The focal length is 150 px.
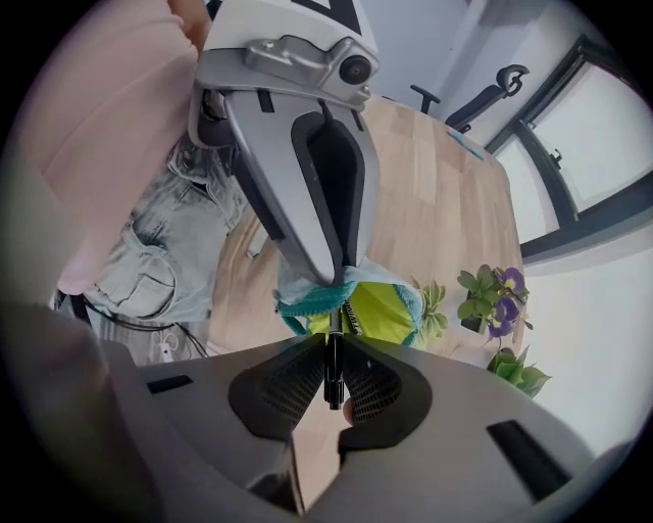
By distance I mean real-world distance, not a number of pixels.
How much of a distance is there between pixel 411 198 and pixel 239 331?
1.391 ft

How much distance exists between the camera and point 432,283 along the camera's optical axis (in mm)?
259

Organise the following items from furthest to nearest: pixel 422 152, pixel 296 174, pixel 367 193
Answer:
1. pixel 422 152
2. pixel 367 193
3. pixel 296 174

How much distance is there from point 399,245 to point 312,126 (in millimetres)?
245

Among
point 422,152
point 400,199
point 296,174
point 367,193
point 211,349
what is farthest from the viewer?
point 422,152

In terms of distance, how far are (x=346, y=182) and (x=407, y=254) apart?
0.698 feet

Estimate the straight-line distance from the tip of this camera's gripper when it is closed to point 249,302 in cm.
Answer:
18.6

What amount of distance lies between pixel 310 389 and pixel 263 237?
0.827 feet

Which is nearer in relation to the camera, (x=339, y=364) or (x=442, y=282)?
(x=339, y=364)

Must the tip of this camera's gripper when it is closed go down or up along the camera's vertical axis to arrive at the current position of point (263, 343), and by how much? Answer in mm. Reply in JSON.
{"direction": "down", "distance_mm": 83}

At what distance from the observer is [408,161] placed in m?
0.34

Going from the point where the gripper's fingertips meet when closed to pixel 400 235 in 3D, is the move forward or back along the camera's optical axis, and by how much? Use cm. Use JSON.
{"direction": "forward", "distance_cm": 17.3}

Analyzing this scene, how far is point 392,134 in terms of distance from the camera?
365 mm

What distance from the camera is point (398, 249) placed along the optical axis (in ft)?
0.89

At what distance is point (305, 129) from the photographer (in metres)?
0.07

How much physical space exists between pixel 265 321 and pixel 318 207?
8.66 inches

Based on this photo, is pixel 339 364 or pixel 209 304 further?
pixel 209 304

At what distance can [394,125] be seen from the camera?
0.38 meters

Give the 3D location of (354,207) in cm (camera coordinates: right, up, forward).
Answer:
(1.4, 3.6, 10.1)

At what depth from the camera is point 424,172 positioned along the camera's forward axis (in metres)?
0.33

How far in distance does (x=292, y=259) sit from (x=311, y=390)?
0.245 feet

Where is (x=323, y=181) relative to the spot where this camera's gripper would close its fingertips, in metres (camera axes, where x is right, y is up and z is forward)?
(-0.001, 0.116, 0.008)

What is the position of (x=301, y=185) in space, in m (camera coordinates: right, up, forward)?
(-0.017, 0.039, 0.075)

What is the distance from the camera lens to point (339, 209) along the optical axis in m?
0.11

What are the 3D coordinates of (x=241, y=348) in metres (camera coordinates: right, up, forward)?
(-0.155, -0.149, 0.214)

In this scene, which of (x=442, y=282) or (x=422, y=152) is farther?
(x=422, y=152)

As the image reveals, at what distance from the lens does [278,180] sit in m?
0.07
